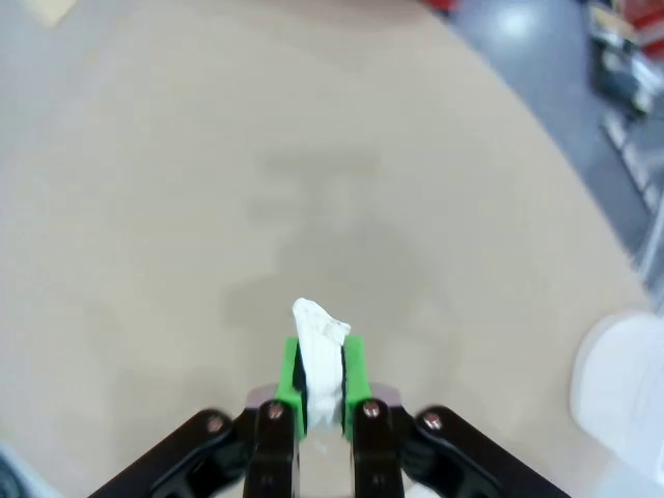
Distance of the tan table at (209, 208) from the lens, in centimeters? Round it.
26 centimeters, roughly.
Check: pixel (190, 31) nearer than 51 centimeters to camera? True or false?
true
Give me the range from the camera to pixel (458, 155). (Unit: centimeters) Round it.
Its depth is about 27 centimeters.
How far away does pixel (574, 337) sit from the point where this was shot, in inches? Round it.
I'd say 12 inches.
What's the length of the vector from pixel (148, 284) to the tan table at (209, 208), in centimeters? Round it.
About 8 centimeters.
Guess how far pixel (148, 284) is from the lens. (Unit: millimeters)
Roughly 262 millimeters.
